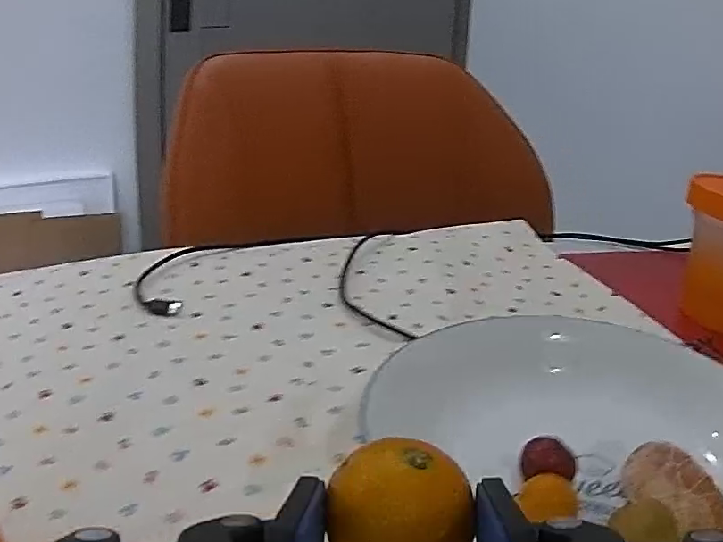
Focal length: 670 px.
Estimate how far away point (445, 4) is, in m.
1.63
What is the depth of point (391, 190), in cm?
74.9
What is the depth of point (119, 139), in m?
1.49
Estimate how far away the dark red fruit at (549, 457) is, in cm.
28.2
